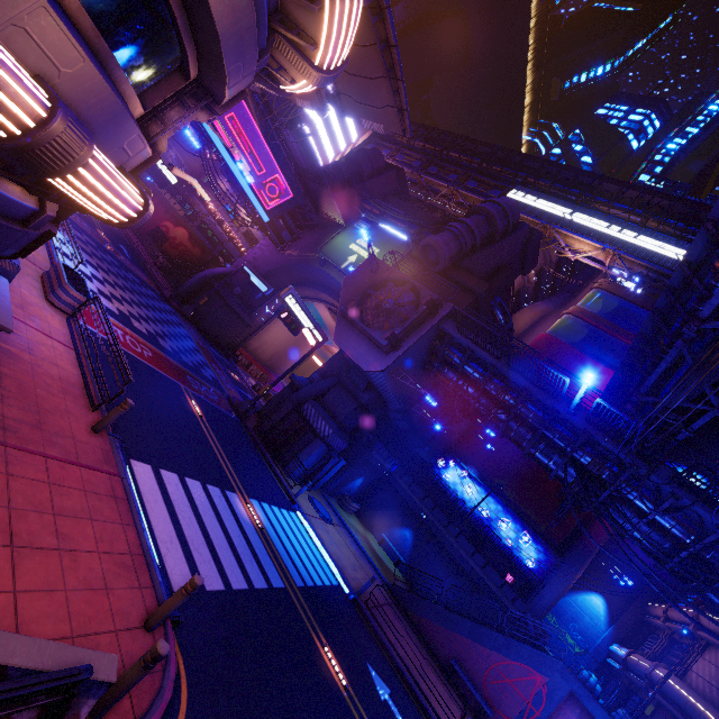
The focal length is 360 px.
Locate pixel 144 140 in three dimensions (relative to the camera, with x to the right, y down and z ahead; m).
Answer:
(-3.50, -3.55, 5.85)

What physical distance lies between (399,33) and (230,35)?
297 feet

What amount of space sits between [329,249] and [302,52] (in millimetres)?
26591

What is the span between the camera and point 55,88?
4.24m

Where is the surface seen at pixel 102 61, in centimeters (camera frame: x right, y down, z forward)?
(-345, -401, 484)

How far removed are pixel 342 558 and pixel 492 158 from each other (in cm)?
5494

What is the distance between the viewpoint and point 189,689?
6086 mm

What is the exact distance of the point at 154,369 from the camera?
52.8 ft

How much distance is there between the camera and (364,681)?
11.1 m

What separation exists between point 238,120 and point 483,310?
22.9m

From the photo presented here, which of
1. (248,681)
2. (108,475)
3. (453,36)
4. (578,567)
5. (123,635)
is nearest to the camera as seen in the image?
(123,635)

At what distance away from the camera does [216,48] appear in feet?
17.7

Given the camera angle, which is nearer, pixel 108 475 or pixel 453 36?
pixel 108 475

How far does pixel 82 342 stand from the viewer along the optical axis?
11766mm

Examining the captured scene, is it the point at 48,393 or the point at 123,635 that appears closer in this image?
the point at 123,635

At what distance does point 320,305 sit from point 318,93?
25.2 m

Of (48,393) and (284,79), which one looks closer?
(284,79)

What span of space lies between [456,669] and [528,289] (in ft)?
157

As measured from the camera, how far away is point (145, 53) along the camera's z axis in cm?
540

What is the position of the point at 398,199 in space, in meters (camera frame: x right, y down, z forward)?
(4.19, -17.33, 38.91)

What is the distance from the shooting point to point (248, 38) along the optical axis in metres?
5.54

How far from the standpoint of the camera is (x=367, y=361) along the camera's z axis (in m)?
20.1

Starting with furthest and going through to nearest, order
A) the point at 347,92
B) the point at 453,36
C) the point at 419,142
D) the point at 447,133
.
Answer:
the point at 453,36, the point at 419,142, the point at 447,133, the point at 347,92
